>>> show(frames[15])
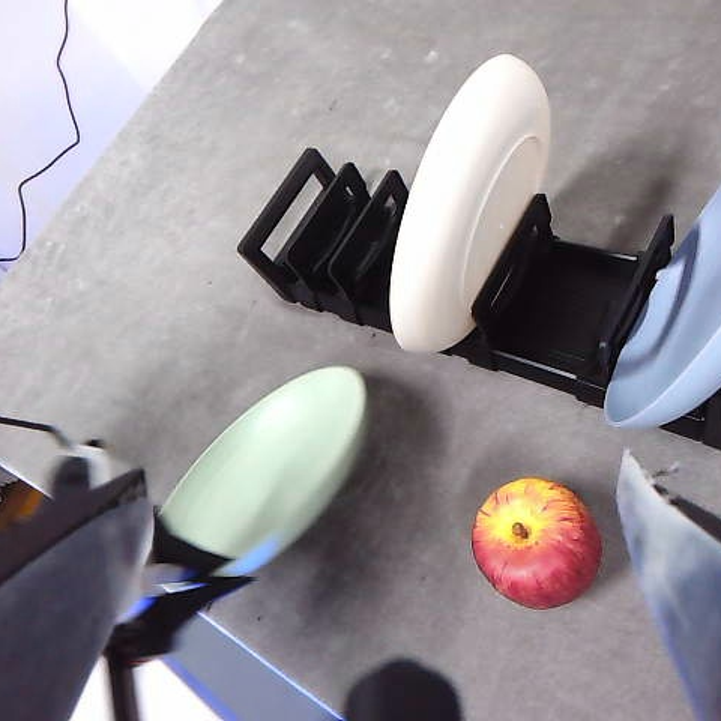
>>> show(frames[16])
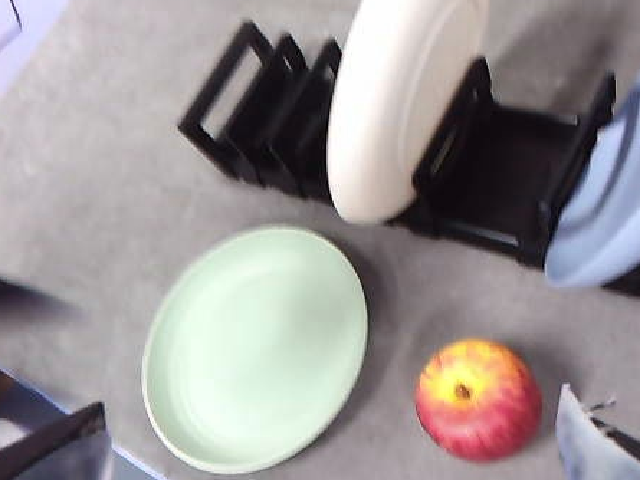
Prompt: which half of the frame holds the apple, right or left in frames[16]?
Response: right

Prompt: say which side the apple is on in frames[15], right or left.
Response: right

